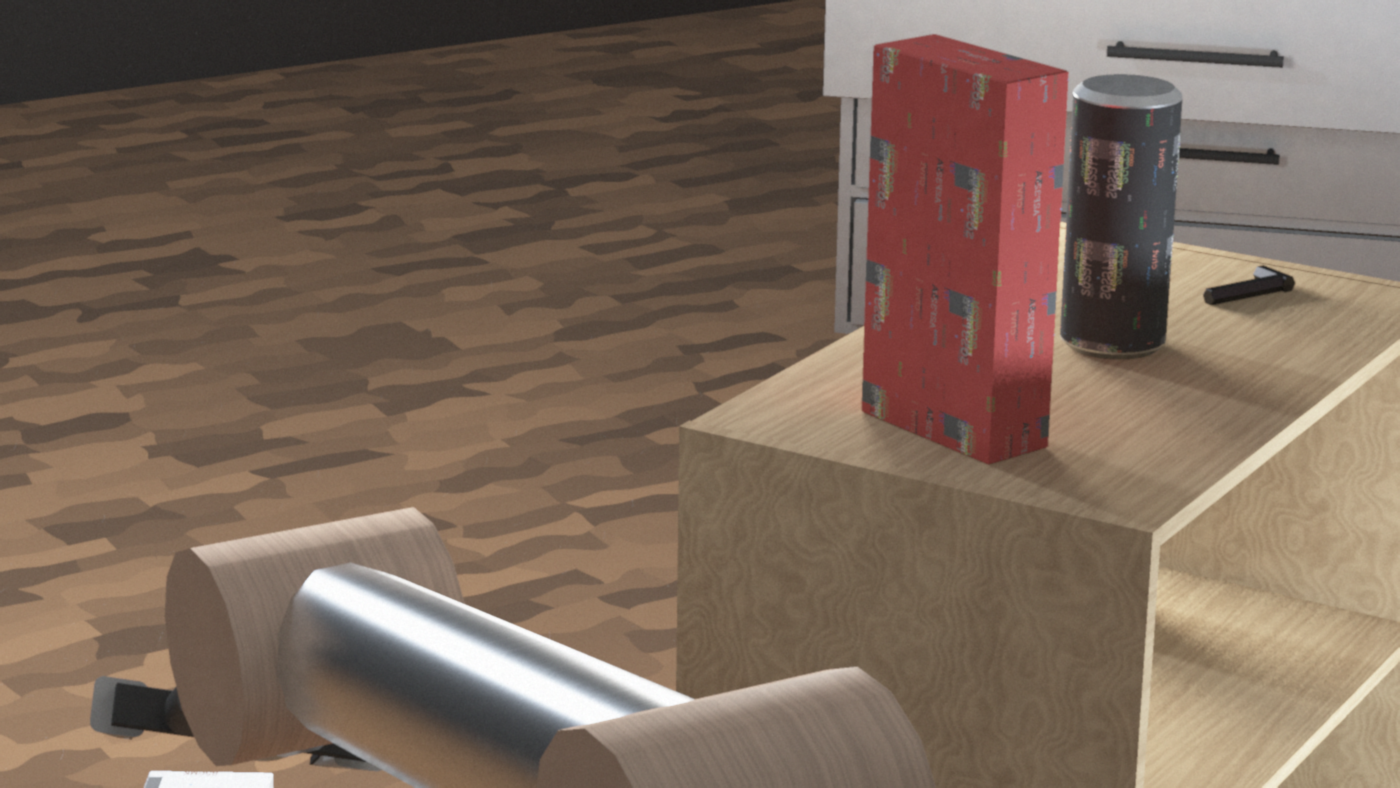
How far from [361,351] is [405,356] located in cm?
5.0

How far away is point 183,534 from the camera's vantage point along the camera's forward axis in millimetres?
2834

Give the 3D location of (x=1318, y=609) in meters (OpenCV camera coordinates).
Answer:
(0.344, 0.120, 1.736)

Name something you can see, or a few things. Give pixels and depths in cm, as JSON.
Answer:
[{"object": "can", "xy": [1120, 215], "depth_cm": 152.0}, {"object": "hex key", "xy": [1251, 287], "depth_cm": 164.3}]

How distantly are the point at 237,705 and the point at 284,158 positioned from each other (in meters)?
2.668

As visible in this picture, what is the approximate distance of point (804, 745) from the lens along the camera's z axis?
110.8 cm

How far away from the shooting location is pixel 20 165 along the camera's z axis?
13.082 feet

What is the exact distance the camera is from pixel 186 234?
371.3cm

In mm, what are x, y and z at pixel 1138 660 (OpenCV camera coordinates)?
(190, 116, 1356)

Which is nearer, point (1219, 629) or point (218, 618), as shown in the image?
point (218, 618)

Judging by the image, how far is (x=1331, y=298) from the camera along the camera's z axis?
1.647m

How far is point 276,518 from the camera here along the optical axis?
2873 millimetres

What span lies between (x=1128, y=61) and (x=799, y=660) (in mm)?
1650

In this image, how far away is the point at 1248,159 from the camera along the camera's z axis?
10.487 ft

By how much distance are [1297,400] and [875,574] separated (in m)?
0.235

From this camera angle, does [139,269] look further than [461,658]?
Yes

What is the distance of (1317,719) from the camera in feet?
5.259

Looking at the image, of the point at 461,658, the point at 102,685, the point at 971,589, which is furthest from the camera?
the point at 102,685
